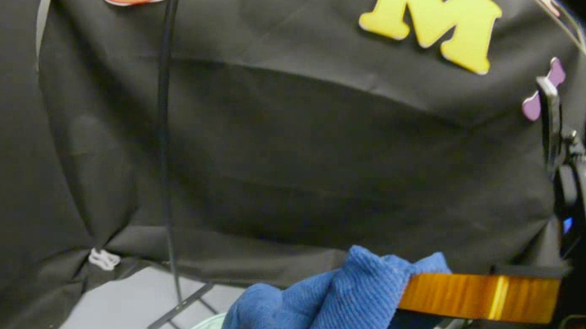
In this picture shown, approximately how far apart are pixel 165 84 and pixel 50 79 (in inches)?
19.28

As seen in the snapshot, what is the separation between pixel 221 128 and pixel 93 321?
1.076m

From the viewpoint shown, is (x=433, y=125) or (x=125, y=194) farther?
(x=125, y=194)

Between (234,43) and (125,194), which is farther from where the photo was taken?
(125,194)

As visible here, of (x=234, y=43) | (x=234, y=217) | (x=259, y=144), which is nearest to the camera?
(x=234, y=43)

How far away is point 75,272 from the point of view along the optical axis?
2.587 feet

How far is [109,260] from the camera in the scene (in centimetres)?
88.3

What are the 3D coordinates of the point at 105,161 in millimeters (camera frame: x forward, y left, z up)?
(677, 556, 37)

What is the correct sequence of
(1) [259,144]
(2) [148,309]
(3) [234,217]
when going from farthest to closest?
(2) [148,309], (3) [234,217], (1) [259,144]

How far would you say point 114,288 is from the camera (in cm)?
88.6

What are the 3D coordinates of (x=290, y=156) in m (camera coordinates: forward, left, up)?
(0.608, 0.006, 0.020)

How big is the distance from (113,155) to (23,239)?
1.612 feet

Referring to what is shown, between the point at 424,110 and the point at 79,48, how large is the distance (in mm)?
836

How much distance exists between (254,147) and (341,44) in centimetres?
31.8

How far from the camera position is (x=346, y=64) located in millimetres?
504

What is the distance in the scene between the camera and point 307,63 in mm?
506

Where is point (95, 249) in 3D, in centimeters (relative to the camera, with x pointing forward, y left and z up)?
(84.9, 81.9, -36.6)

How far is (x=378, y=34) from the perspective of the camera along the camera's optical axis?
0.468m

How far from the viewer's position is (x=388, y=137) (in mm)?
572

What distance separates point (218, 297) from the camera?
887mm

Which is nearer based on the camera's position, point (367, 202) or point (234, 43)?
point (234, 43)

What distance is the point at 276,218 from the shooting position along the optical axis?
711 mm

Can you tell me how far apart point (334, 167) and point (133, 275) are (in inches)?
40.69
